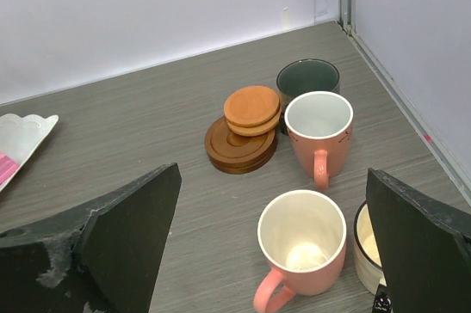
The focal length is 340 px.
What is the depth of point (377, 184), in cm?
13.2
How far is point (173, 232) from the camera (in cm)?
44.1
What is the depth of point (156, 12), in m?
0.68
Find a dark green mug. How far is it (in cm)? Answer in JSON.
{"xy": [308, 75], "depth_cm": 50.9}
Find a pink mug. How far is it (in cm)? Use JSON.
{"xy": [301, 232], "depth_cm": 36.7}
